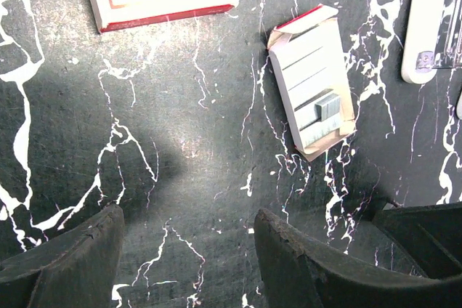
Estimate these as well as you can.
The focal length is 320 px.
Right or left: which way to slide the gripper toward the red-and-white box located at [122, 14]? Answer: Confirmed: left.
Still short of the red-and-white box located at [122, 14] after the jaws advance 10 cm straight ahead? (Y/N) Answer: N
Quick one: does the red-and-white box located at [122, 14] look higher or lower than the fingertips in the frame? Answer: In the frame, the red-and-white box located at [122, 14] appears higher than the fingertips.
